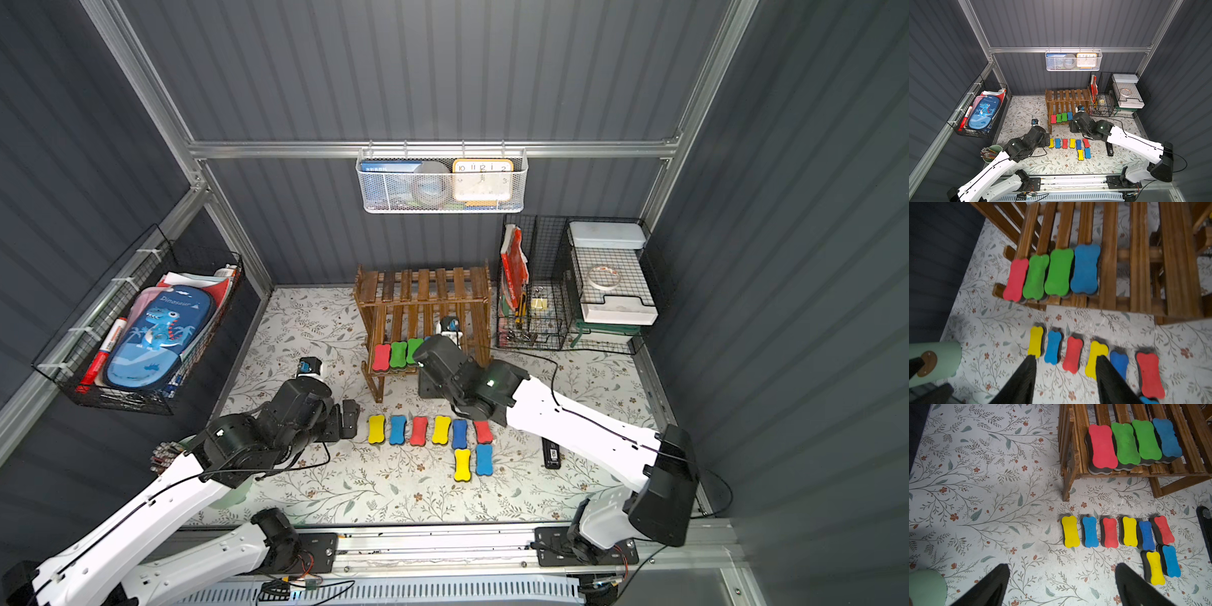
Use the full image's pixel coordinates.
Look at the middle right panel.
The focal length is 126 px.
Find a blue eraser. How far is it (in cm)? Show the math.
Pixel: (1085, 269)
Endpoints: (1083, 292), (1087, 244)
Apparent span = √((1087 − 1083)² + (292 − 244)²) = 48 px
Actual span ≈ 6.9 cm
Distance from the camera = focal length × actual span / apparent span = 126 × 6.9 / 48 = 18.1 cm
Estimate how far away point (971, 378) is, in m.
0.386
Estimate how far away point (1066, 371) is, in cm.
30.8
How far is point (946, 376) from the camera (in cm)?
39.6
